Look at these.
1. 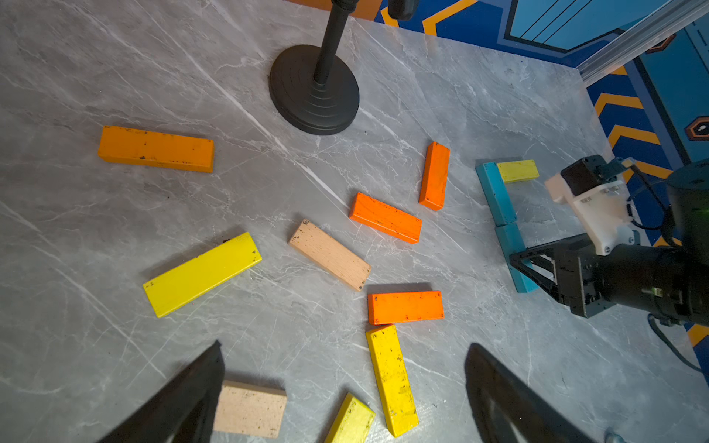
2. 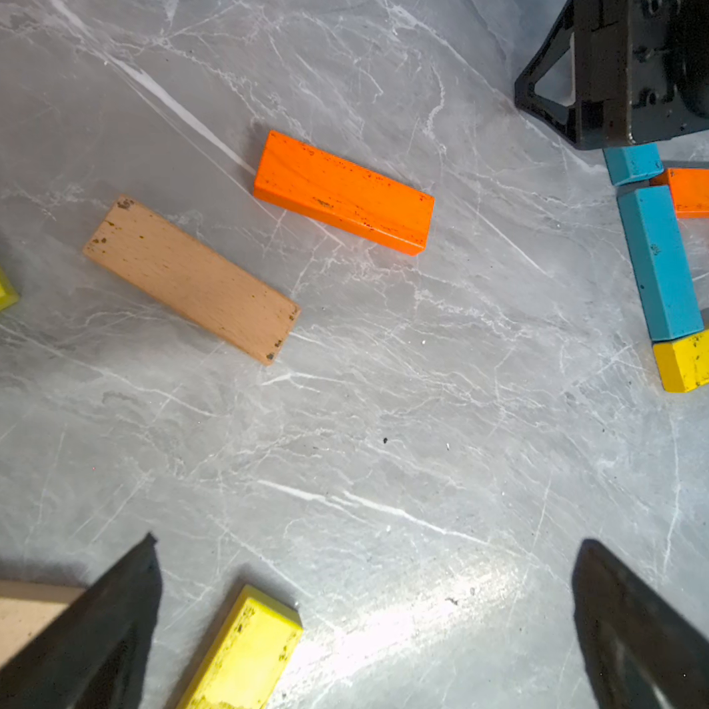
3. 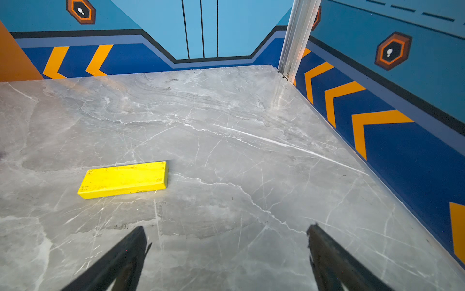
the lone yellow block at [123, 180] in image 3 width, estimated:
3.3 centimeters
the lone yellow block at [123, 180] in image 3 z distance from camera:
18.7 centimeters
